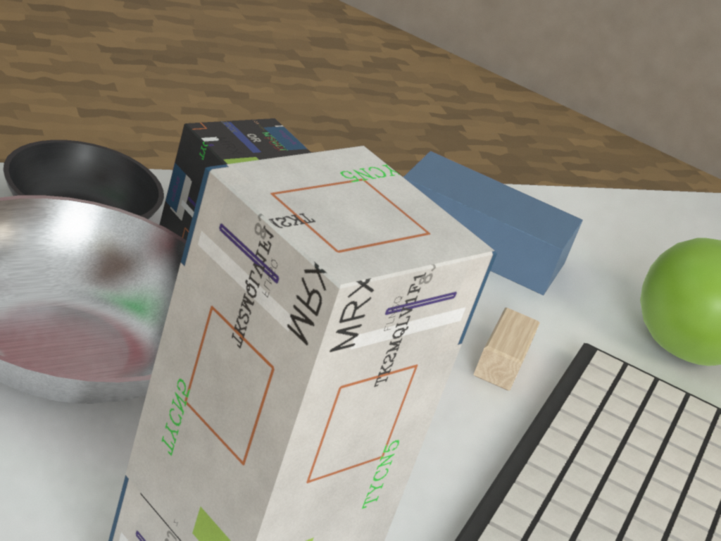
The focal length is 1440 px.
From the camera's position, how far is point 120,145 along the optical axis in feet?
8.255

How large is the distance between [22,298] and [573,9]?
260.0 cm

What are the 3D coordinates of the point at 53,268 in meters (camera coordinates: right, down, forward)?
(-0.158, -0.001, 0.738)

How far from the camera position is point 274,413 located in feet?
1.523

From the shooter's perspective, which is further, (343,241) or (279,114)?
(279,114)

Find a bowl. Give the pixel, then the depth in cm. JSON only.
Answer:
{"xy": [83, 175], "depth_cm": 83.1}

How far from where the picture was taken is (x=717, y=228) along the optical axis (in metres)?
1.044

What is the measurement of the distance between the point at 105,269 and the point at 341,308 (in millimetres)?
332

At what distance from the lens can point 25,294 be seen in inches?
28.57

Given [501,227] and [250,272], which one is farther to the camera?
[501,227]

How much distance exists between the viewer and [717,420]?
79.0 centimetres

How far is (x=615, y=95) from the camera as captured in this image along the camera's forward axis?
10.501 feet

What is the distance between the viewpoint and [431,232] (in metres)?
0.476

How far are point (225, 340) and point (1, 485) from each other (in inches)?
7.35

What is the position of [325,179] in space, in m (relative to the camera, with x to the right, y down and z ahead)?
(-0.012, -0.031, 0.486)

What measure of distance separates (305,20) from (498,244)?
8.002 ft

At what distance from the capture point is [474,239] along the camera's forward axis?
0.480 metres

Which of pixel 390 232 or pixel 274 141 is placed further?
pixel 274 141
